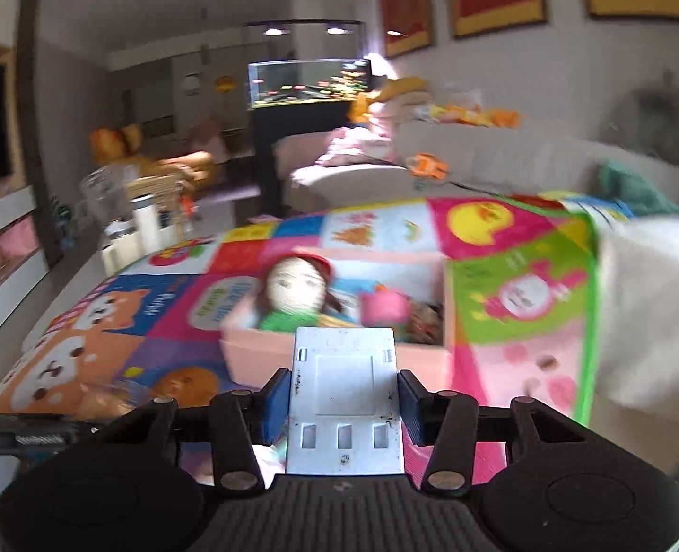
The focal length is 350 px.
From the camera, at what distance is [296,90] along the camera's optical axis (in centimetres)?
240.4

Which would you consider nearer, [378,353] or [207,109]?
[378,353]

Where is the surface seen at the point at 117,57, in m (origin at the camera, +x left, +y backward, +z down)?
(3.234, -3.635, -3.237)

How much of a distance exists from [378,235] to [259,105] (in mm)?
2156

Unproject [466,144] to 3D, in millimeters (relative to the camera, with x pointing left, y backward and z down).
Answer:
(-558, -1415, -587)

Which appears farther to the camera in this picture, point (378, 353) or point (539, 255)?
point (539, 255)

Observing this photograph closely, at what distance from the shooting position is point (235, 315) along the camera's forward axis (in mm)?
319

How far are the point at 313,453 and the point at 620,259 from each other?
40.0 cm

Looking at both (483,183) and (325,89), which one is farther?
(325,89)

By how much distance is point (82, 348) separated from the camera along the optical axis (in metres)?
0.38

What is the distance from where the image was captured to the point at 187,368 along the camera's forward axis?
349 mm

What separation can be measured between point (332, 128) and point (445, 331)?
2364 mm

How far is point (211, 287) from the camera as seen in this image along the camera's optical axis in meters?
0.52

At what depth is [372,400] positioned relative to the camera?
0.12 meters

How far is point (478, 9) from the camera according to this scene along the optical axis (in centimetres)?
128.3

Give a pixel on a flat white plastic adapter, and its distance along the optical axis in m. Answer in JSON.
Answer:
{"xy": [345, 400], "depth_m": 0.117}

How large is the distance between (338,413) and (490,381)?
24.5cm

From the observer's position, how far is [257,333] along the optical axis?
289 mm
